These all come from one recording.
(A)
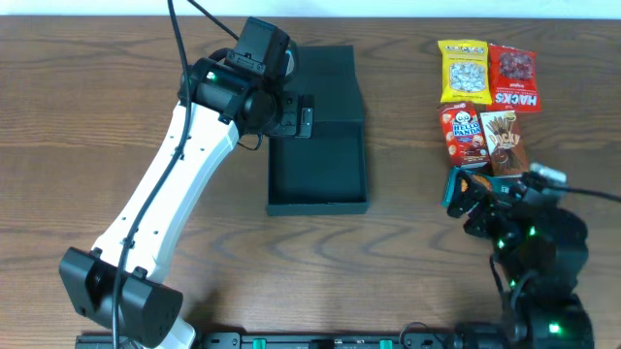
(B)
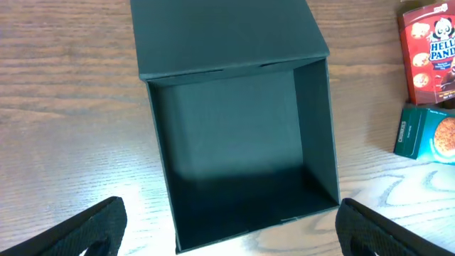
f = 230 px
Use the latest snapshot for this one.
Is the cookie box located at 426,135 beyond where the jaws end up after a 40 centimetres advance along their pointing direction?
no
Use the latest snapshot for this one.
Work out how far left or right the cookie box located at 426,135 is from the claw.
right: 29.4 centimetres
